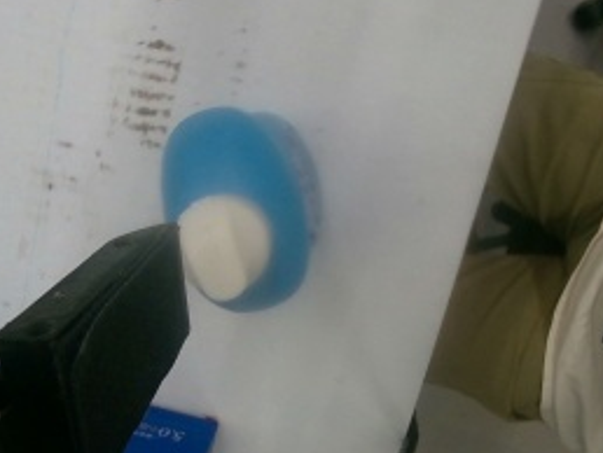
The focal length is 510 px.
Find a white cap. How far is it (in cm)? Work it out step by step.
Location: (223, 225)
Edge pixels: (220, 194), (232, 296)
Size in pixels = √((232 − 220)² + (296 − 194)²) = 103 px
Physical size ≈ 3.5 cm
Distance = focal length × physical size / size in pixels = 510 × 3.5 / 103 = 17.3 cm
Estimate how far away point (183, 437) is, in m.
0.358
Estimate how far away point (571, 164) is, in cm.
48.2
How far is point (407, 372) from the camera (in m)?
0.381
